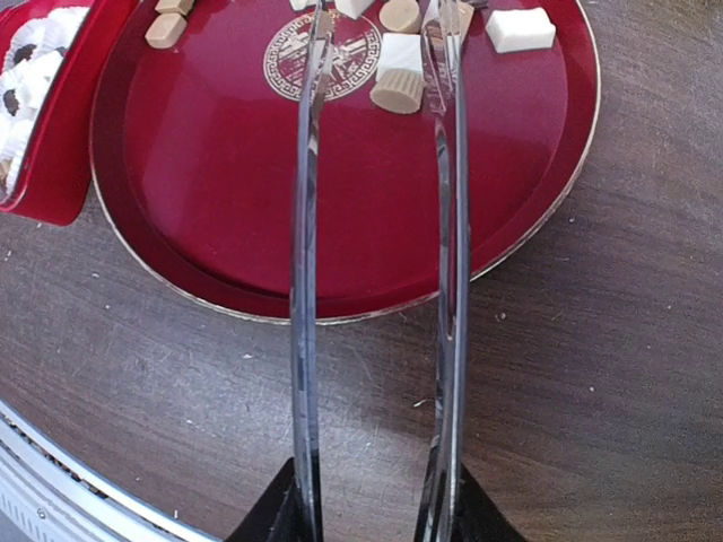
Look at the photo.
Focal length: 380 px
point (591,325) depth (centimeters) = 16.6
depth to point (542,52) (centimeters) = 18.0
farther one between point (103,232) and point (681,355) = point (103,232)
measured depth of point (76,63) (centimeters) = 16.9
